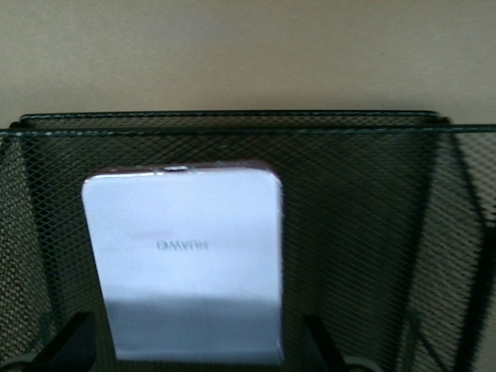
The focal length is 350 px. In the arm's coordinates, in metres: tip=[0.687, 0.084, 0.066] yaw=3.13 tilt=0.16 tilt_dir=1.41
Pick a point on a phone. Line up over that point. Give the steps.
Phone: at (187, 243)
Spot straight below the gripper: (201, 323)
Error right in the picture ~ -0.002 m
Error up in the picture ~ 0.050 m
Picture right, in the arm's axes = (cos(yaw), sin(yaw)) = (cos(3.13), sin(3.13)) = (-1.000, 0.012)
Picture up, in the arm's axes = (-sin(yaw), cos(yaw)) = (-0.012, -1.000)
Move = error right * picture right + error up * picture up = -0.002 * (-1.000, 0.012) + 0.050 * (-0.012, -1.000) = (0.001, -0.050) m
Goal = tip + move = (0.687, 0.084) + (0.001, -0.050) = (0.688, 0.034) m
Length of the move = sqrt(0.001**2 + (-0.050)**2) = 0.050 m
Lined up before the move (within 0.02 m)? 0.050 >= 0.02, so no
